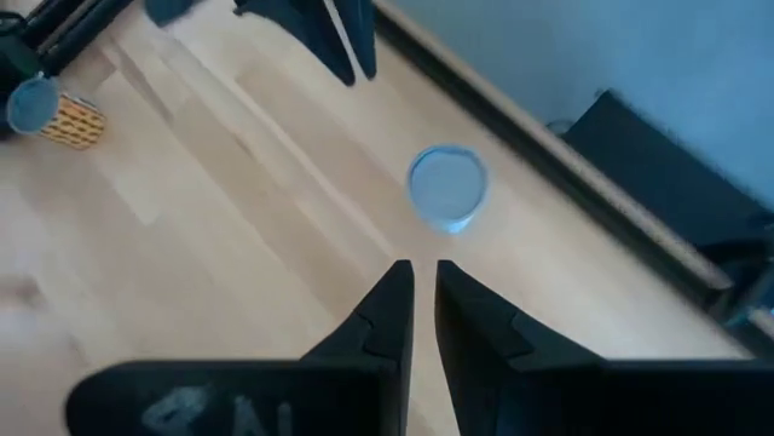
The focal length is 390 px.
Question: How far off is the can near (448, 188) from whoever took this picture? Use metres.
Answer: 0.315 m

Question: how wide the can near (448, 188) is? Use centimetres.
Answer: 6.5 cm

